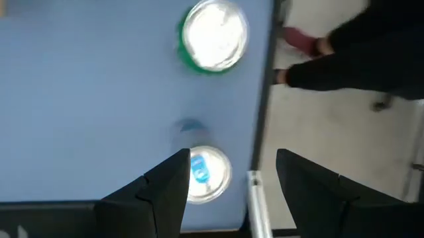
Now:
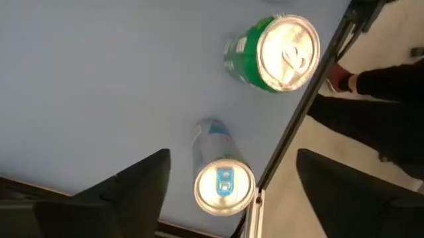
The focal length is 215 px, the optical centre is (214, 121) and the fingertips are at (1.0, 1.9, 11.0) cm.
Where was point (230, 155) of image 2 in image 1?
[198, 143]
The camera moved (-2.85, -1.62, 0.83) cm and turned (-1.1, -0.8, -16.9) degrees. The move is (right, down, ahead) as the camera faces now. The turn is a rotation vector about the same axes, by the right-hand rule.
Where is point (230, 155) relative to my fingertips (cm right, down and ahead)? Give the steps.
Match in image 1: (198, 143)
Lens distortion: small
Without the rotation = (198, 143) rotated by (1.1, 0.8, 16.9) degrees = (196, 134)
Parallax in x = 196 − 230 = -34 px
Pixels from centre = 196 − 214 = -18 px
Depth = (focal length × move right − pixels from centre × move ahead) / parallax = (215 × (-2.85) − (-18) × 0.83) / (-34) = (-612.75 − (-14.94)) / (-34) = -597.81 / (-34) = 17.6 cm
Right of the camera = (x − centre x) × depth / focal length = (230 − 214) × 17.6 / 215 = 1.3 cm
Down from the camera = (y − centre y) × depth / focal length = (155 − 121) × 17.6 / 215 = 2.8 cm
Offset = (right, down, depth) − fingertips = (1.3, 2.8, 17.6) − (1.0, 1.9, 11.0) = (0.3, 0.9, 6.6) cm
Between the fingers? no
